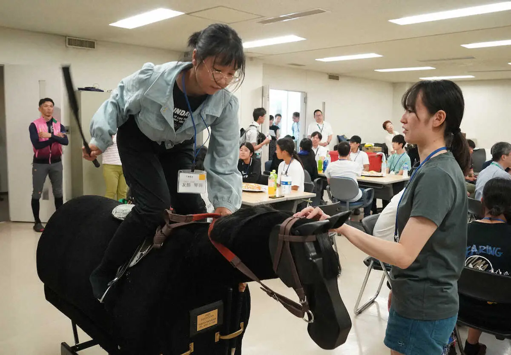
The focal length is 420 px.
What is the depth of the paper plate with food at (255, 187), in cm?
497.3
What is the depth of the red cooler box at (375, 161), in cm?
793.4
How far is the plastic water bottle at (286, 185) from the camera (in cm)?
488.3
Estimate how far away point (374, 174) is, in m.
6.914
